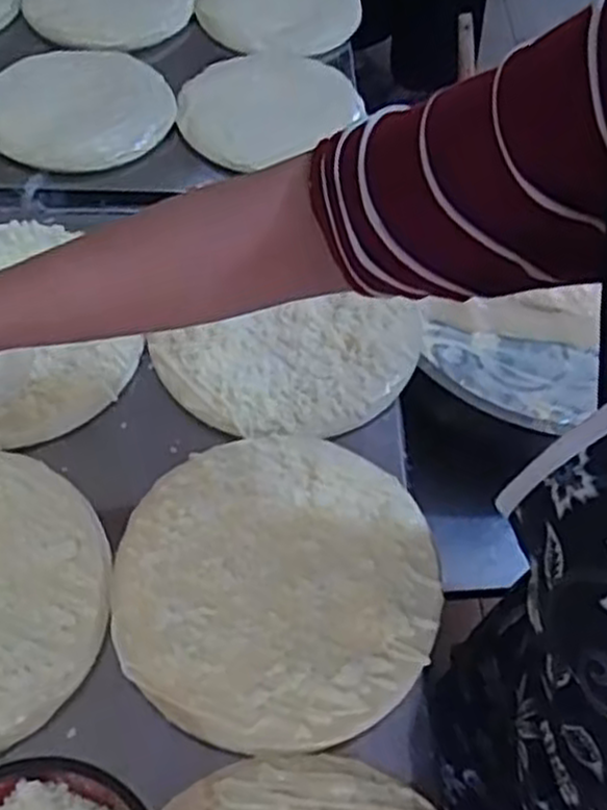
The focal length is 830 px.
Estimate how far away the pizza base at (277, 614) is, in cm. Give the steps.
Edge pixels: (111, 595), (443, 595)
Real span ~ 20.7 cm
Apparent span = 443 - 111 = 332 px
Distance from the camera = focal length * real span / apparent span = 830 * 20.7 / 332 = 51.8 cm
